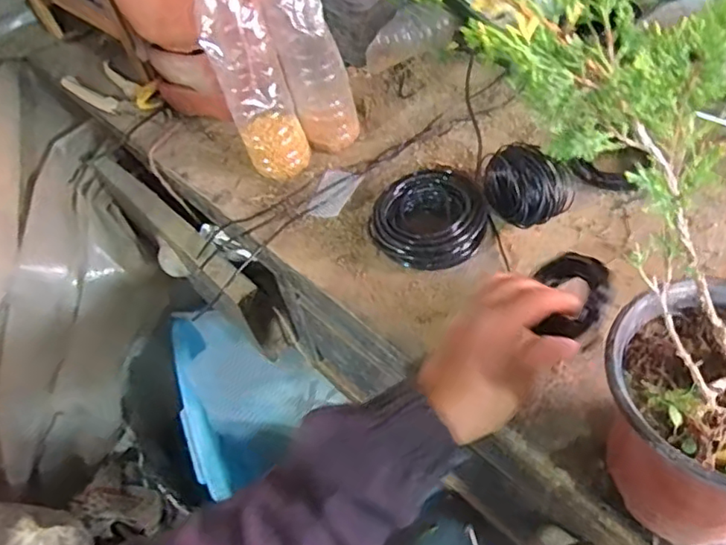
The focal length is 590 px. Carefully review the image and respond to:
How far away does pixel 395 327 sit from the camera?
1.611 ft

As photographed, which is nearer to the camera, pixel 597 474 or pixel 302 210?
pixel 597 474

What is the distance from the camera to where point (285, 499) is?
1.180 ft

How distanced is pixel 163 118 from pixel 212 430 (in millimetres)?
385

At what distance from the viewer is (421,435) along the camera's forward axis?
14.17 inches

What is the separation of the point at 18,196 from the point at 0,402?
0.902 feet

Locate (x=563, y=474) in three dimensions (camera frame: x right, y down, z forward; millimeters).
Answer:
(137, 138, 382)

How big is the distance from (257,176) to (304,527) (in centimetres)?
37.6

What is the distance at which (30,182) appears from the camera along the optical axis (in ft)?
2.579

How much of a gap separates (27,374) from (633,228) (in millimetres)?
762

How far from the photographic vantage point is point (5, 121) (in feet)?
2.616

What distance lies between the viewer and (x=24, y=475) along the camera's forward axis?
94.9 centimetres

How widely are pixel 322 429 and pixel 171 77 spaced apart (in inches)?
18.65

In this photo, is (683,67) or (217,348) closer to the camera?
(683,67)

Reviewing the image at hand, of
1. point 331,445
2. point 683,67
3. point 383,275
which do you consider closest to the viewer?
point 683,67

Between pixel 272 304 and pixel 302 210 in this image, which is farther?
pixel 272 304

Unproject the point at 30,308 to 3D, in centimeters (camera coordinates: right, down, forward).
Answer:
(-37.5, 4.3, 75.2)

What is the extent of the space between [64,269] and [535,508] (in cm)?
58.4

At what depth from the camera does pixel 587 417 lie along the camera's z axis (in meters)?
0.403

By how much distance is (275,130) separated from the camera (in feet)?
1.941

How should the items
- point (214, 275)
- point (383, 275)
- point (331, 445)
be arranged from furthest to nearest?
point (214, 275) > point (383, 275) > point (331, 445)

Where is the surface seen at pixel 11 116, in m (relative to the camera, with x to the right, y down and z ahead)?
(-0.423, -0.191, 0.807)

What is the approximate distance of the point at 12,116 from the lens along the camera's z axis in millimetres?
808
